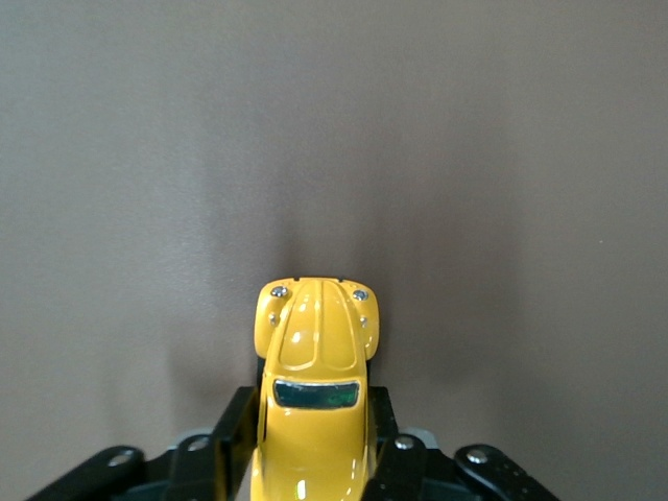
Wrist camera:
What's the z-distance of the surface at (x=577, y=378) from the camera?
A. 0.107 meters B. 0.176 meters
B.
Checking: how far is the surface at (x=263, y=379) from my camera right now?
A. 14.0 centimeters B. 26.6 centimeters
A.
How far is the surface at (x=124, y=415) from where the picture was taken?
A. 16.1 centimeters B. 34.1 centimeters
A.
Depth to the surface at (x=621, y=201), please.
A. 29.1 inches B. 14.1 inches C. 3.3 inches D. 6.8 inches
D.
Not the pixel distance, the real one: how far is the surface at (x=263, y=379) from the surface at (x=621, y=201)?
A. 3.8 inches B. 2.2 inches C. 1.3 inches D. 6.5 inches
D.
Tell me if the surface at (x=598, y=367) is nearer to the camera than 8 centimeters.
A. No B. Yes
A.
